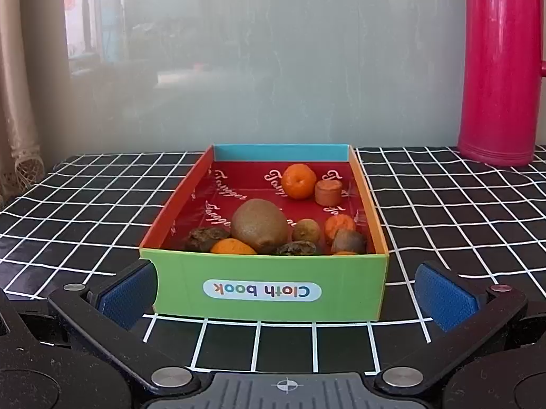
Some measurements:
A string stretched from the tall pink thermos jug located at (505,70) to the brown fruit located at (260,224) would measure 43.2 centimetres.
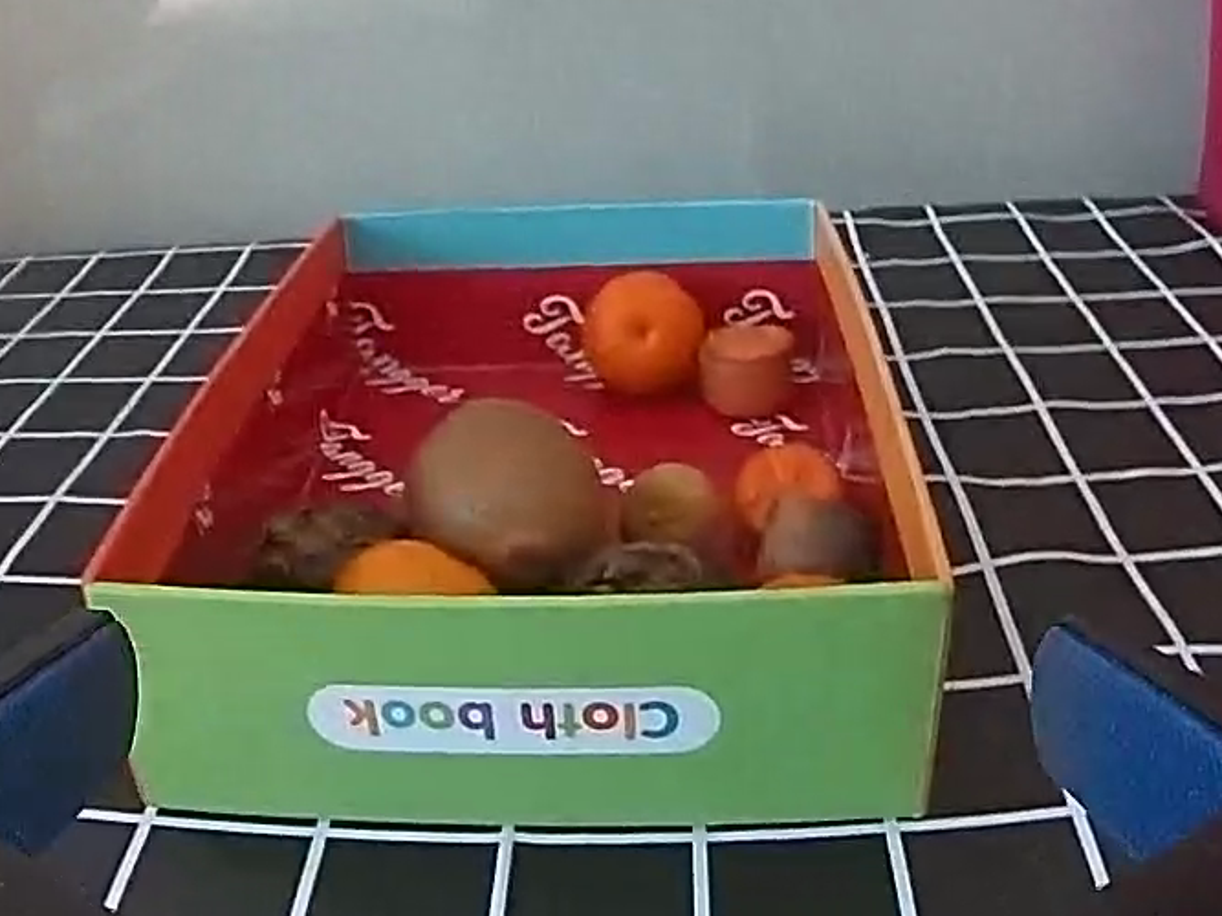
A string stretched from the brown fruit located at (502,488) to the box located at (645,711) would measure 8.4 centimetres.
